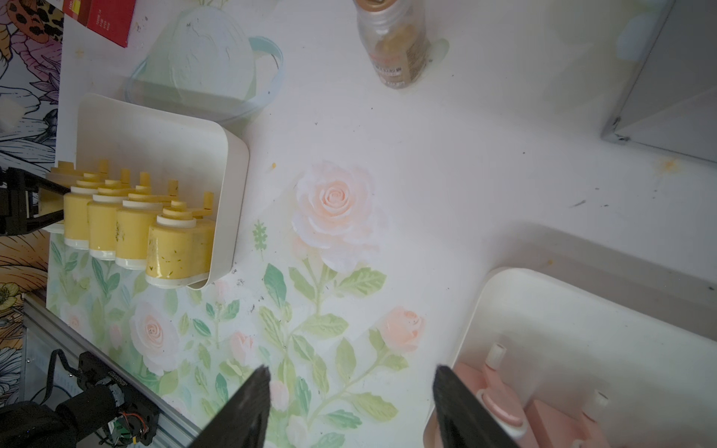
From where the camera is, is the surface at [224, 348] the more distant one compared to the surface at [369, 184]? Yes.
which is deeper the surface at [165, 137] or the surface at [126, 255] That would be the surface at [165, 137].
Say the depth of the surface at [354, 369]. 29.3 centimetres, roughly.
Could you check if the surface at [345, 210] is closer to the camera than 40 centimetres? Yes.
Give the depth of the surface at [175, 317] relative to the camera. About 38.4 centimetres from the camera.
Give an estimate of the distance between the surface at [369, 184] and the surface at [224, 348]. Roughly 29.5 centimetres in a straight line.
